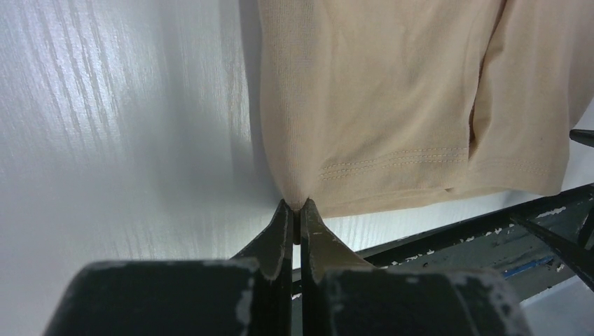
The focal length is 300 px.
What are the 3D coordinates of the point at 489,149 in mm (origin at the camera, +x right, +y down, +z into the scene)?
(122, -13, 195)

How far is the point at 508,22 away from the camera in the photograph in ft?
0.540

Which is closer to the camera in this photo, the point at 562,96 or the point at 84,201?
the point at 84,201

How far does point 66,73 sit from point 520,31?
219mm

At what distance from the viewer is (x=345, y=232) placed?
7.08 inches

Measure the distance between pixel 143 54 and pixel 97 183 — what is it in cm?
5.2

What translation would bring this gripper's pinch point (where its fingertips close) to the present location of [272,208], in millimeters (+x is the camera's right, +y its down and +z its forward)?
(-13, 1, 2)

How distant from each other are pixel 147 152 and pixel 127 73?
3.0 centimetres

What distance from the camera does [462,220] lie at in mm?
224

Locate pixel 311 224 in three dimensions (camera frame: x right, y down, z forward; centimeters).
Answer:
(0.3, 1.9, 10.5)

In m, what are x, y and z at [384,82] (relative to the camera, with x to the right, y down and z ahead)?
(0.041, -0.043, 0.149)

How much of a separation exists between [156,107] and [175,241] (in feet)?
0.201

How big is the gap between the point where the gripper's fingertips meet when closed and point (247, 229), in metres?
0.028

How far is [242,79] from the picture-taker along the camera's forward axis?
12.2cm

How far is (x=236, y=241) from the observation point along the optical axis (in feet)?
0.495

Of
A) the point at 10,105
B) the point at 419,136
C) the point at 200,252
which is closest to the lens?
the point at 10,105

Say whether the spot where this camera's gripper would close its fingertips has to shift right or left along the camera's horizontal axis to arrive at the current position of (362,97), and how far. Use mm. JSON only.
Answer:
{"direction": "right", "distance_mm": 31}

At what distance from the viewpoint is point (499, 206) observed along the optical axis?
9.38 inches

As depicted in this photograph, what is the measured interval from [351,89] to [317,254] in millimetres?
89

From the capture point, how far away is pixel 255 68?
12.2cm

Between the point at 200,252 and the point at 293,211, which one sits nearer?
the point at 293,211

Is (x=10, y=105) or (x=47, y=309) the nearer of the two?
(x=10, y=105)

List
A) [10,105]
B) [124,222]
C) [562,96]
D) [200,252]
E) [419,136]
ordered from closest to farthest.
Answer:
[10,105]
[124,222]
[200,252]
[419,136]
[562,96]

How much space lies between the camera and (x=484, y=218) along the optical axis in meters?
0.240

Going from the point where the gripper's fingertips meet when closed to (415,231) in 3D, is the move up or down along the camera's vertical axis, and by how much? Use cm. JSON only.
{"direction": "down", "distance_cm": 2.4}

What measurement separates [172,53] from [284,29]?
42 millimetres

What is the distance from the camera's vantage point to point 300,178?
5.37 inches
